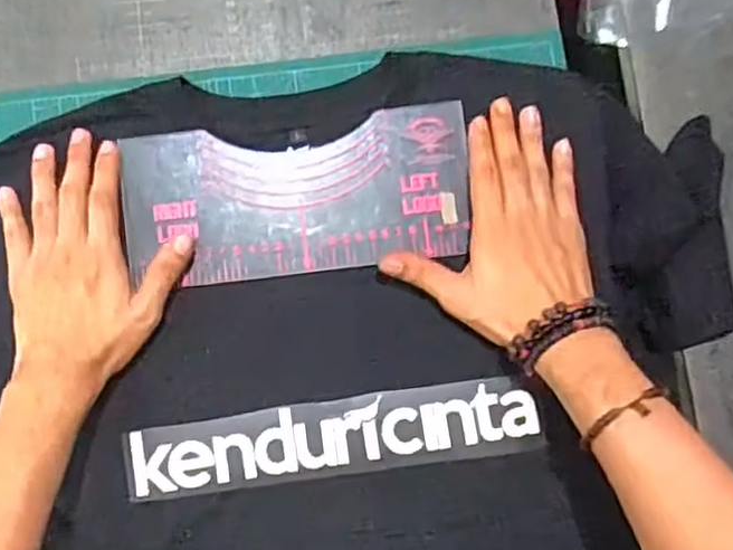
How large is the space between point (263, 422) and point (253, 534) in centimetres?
7.8

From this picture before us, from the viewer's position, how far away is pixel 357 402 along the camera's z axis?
517mm

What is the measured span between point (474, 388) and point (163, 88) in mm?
320

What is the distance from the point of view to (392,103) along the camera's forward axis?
53.8cm

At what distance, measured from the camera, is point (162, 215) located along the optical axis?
1.664ft

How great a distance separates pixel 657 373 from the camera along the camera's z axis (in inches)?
22.54

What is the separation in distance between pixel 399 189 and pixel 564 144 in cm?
12.7

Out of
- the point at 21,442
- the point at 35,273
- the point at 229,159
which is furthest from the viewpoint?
the point at 229,159

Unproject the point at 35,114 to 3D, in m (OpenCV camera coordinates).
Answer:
(-0.248, -0.120, 0.505)

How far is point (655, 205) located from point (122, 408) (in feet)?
1.399

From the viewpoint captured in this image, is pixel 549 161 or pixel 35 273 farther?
pixel 549 161

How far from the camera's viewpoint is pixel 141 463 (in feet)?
1.624

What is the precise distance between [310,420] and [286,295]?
0.300ft

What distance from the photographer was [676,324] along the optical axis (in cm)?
56.9

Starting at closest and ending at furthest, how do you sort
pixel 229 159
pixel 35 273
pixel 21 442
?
1. pixel 21 442
2. pixel 35 273
3. pixel 229 159

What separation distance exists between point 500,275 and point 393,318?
0.082 m

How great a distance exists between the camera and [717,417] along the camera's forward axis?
563 mm

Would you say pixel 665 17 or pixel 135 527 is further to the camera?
pixel 665 17

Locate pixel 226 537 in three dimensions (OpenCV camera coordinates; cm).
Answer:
(-9.9, 18.4, 49.8)

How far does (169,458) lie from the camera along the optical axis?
19.65 inches

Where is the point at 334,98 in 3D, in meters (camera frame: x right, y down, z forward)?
(-0.025, -0.133, 0.532)

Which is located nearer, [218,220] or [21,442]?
[21,442]

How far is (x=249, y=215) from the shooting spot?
20.42 inches
